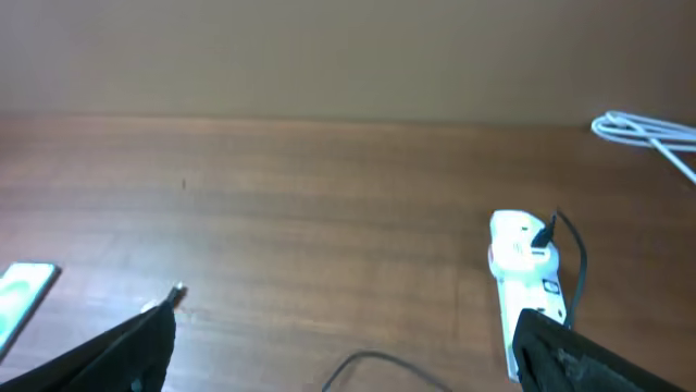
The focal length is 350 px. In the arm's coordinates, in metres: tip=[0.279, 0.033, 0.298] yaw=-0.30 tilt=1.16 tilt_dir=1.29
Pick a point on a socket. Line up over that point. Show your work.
Socket: pixel (526, 285)
Going straight down, the gripper lands: below the image
Error right in the image ≈ 0.194 m
Error up in the image ≈ 0.152 m
Image right, in the arm's axes = (cos(yaw), sin(yaw)) = (cos(-0.30), sin(-0.30)) = (0.955, -0.296)
Image up, in the arm's axes = (-sin(yaw), cos(yaw)) = (0.296, 0.955)
Move = error right * image right + error up * image up = 0.194 * (0.955, -0.296) + 0.152 * (0.296, 0.955) = (0.230, 0.088) m
Goal = tip + move = (0.279, 0.033) + (0.230, 0.088) = (0.509, 0.121) m
Length of the move = sqrt(0.230^2 + 0.088^2) = 0.246 m
Already lined up (within 0.02 m)? 0.246 >= 0.02, so no
